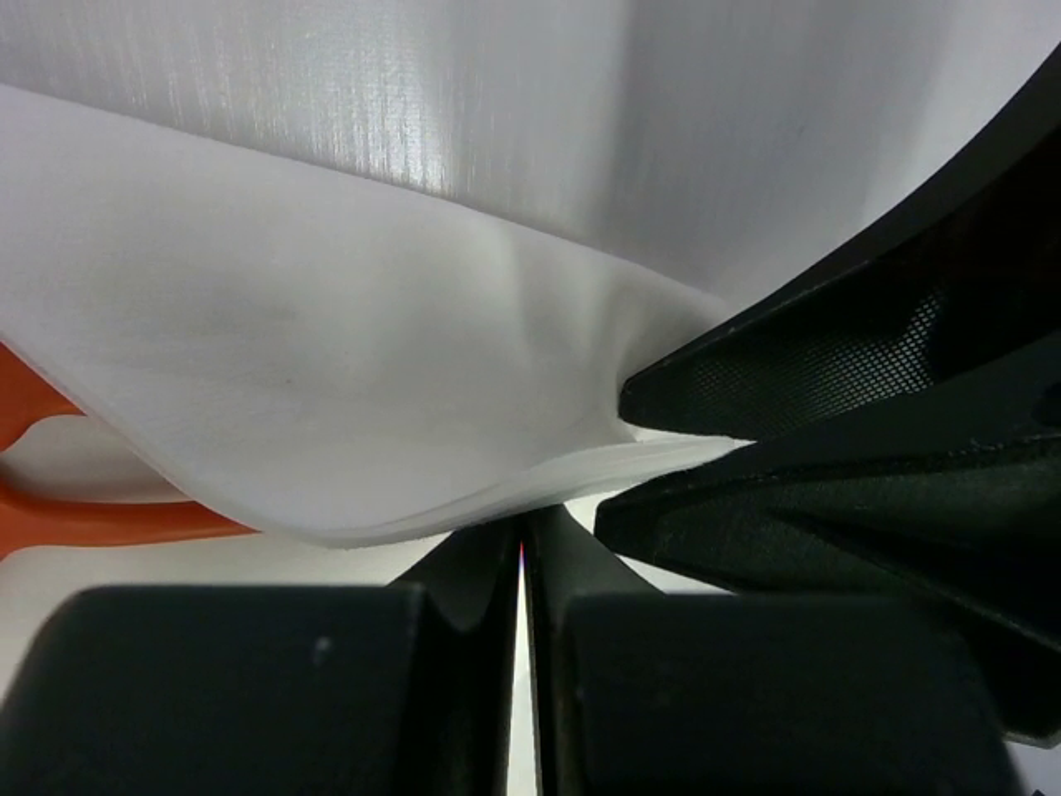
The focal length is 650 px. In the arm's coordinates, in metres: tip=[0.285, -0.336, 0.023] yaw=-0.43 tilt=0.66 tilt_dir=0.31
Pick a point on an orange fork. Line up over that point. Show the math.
Orange fork: at (35, 521)
Where the gripper would land: (512, 476)
Offset right in the image ≈ -0.089 m
Offset up in the image ≈ 0.016 m, ignoring height (the point only appears below the landing spot because of the viewpoint)
Image right, in the arm's axes = (cos(yaw), sin(yaw)) = (cos(-0.43), sin(-0.43)) = (0.909, -0.417)
Image up, in the arm's axes = (-sin(yaw), cos(yaw)) = (0.417, 0.909)
Move = offset right × image right + offset up × image up = -0.089 × (0.909, -0.417) + 0.016 × (0.417, 0.909) = (-0.074, 0.052) m
New position = tip + move = (0.285, -0.336) + (-0.074, 0.052) = (0.211, -0.284) m
Distance to move = √((-0.074)² + 0.052²) = 0.090 m
Lined up already (within 0.02 m)? 0.090 ≥ 0.02, so no
